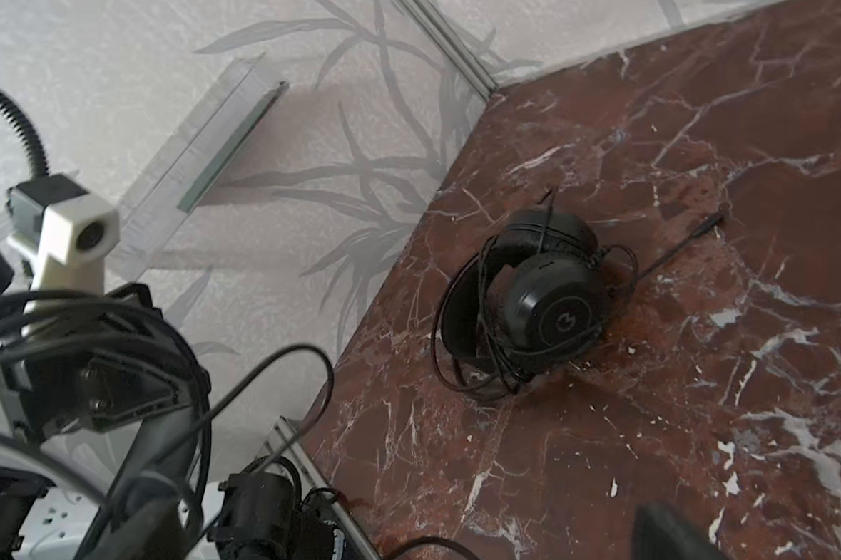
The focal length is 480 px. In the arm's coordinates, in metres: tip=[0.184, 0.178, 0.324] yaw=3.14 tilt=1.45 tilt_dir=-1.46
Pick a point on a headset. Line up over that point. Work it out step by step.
Headset: at (514, 333)
Where the gripper would land: below the image
Offset right in the image ≈ -0.081 m
Offset up in the image ≈ 0.267 m
Image right, in the arm's axes = (cos(yaw), sin(yaw)) = (cos(3.14), sin(3.14)) = (-1.000, 0.002)
Image up, in the arm's axes = (-sin(yaw), cos(yaw)) = (-0.002, -1.000)
Move = offset right × image right + offset up × image up = -0.081 × (-1.000, 0.002) + 0.267 × (-0.002, -1.000) = (0.080, -0.267) m
Goal = tip + move = (0.184, 0.178) + (0.080, -0.267) = (0.264, -0.089) m
Length of the move = √(0.080² + (-0.267)²) = 0.279 m
Already lined up (within 0.02 m)? 0.279 ≥ 0.02, so no
